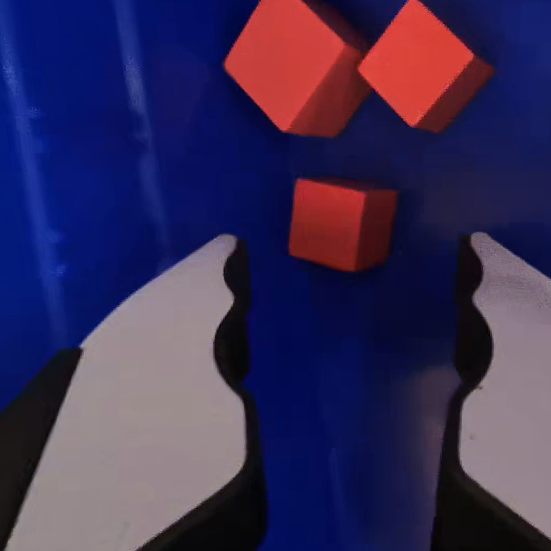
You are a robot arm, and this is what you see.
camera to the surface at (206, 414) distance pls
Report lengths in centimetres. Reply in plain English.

The distance between the lens and the surface at (206, 414) is 8.2 centimetres.

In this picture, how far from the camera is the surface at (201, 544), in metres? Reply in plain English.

The surface at (201, 544) appears at a camera distance of 0.069 metres.

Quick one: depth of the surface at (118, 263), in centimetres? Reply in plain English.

The estimated depth of the surface at (118, 263) from the camera is 13.0 centimetres.

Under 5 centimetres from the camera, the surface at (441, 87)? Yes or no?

No.

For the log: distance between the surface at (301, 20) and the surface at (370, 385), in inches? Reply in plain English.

A straight line from the surface at (301, 20) to the surface at (370, 385) would be 4.0 inches long.

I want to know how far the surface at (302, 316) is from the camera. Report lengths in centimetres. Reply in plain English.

The range from the camera to the surface at (302, 316) is 17.4 centimetres.

